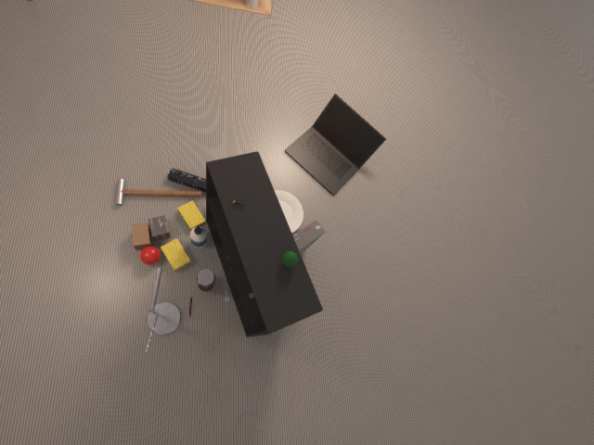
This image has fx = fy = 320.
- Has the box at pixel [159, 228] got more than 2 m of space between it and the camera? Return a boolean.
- False
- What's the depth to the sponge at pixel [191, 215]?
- 1.34 m
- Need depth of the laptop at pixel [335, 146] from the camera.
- 1.67 m
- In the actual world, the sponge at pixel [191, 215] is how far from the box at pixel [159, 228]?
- 0.14 m
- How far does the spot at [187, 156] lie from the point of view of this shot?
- 1.46 m
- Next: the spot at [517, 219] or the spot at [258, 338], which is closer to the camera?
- The spot at [258, 338]
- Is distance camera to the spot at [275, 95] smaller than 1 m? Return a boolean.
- False
